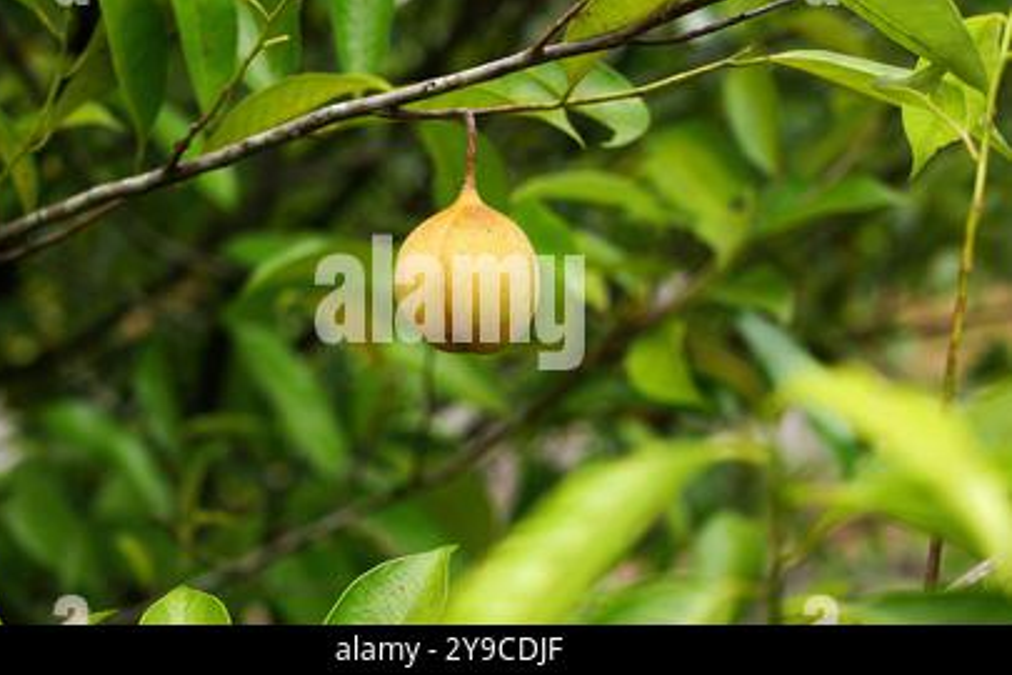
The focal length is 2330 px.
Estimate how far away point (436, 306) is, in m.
0.836
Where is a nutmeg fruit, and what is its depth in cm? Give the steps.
Location: (468, 273)
Endpoints: (471, 123), (473, 351)
Size in pixels = sqrt((473 - 471)^2 + (351 - 123)^2) = 228 px
Physical size: about 8.2 cm
Distance = focal length * physical size / size in pixels = 2330 * 8.2 / 228 = 83.8 cm
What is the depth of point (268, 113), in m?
0.916
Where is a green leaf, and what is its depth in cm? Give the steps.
Location: (575, 536)
Endpoints: (448, 621), (713, 446)
Size in pixels = sqrt((713 - 448)^2 + (621 - 446)^2) = 318 px
Physical size: about 8.0 cm
Distance = focal length * physical size / size in pixels = 2330 * 8.0 / 318 = 58.6 cm
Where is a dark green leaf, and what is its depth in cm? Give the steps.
Location: (398, 593)
Endpoints: (326, 618), (448, 573)
Size in pixels = sqrt((448 - 326)^2 + (618 - 573)^2) = 130 px
Physical size: about 4.6 cm
Distance = focal length * physical size / size in pixels = 2330 * 4.6 / 130 = 82.4 cm
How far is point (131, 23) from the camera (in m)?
0.956
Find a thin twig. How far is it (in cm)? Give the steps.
Location: (563, 103)
Endpoints: (381, 116), (745, 53)
Size in pixels = sqrt((745 - 381)^2 + (116 - 53)^2) = 369 px
Physical size: about 13.7 cm
Distance = focal length * physical size / size in pixels = 2330 * 13.7 / 369 = 86.5 cm
